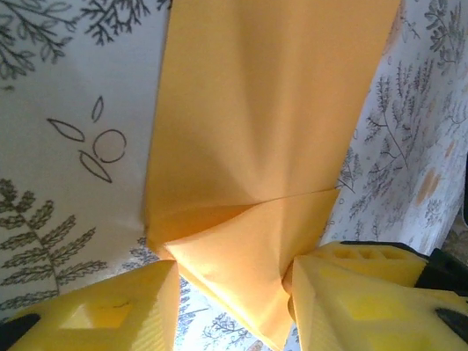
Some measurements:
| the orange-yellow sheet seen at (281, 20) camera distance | 3.6 in. |
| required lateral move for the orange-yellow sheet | Right. |
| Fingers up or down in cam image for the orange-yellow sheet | Up. |
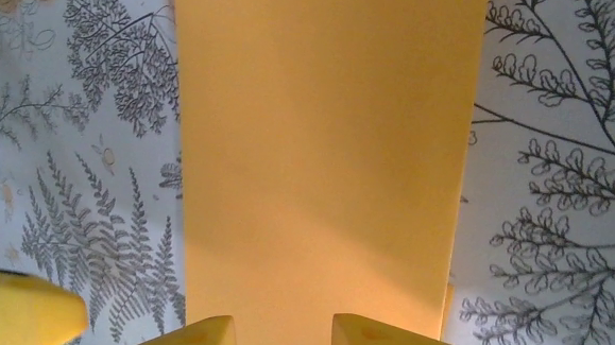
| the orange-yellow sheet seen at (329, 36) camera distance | 4.3 in. |
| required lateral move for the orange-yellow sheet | Right. |
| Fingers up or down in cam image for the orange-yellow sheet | Up. |
